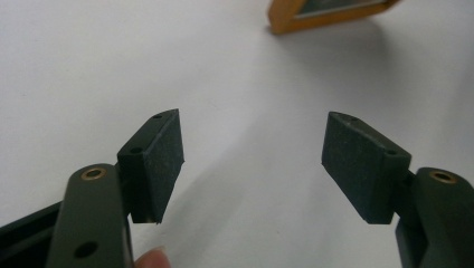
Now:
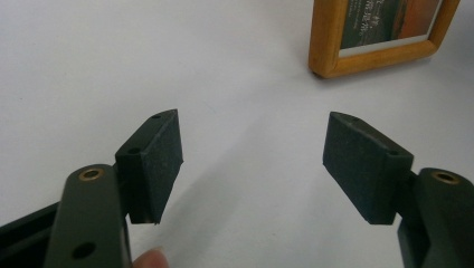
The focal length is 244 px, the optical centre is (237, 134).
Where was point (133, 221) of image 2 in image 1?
[135, 221]
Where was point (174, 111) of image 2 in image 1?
[176, 110]
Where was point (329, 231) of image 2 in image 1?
[332, 229]
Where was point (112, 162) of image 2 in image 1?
[114, 161]
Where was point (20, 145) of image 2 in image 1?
[22, 144]
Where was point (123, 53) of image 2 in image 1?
[124, 50]
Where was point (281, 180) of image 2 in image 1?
[284, 177]
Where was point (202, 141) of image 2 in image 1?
[204, 138]
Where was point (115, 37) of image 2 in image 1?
[116, 35]
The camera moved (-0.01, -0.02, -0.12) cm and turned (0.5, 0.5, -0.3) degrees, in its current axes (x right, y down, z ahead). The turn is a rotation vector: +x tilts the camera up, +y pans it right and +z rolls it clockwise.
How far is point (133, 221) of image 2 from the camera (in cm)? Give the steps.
Same point in image 1: (135, 221)
Lens distortion: small
With the camera's turn undone = (135, 221) rotated by (-0.5, -0.5, 0.3) degrees = (132, 223)
Parallax in y = 223 − 221 = 2 px, too small to triangulate
Depth by eye ≈ 7.8 cm
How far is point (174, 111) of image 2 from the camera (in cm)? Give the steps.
Same point in image 1: (176, 110)
Lens distortion: small
With the camera's turn undone = (176, 110) rotated by (-0.5, -0.5, 0.3) degrees = (174, 112)
Parallax in y = 112 − 111 = 1 px, too small to triangulate
Depth by eye ≈ 10.2 cm
